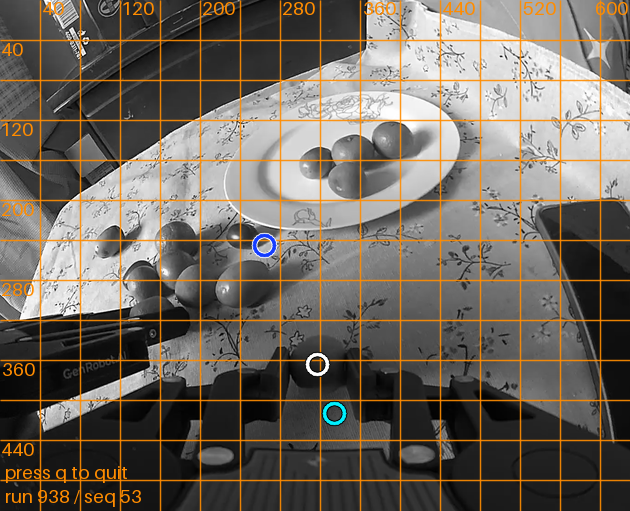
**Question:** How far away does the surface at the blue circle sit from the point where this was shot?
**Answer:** 9.6 inches from the camera.

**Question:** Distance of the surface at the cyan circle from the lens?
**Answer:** It's roughly 6.0 inches from the lens.

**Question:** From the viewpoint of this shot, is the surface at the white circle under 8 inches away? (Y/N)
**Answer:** Y

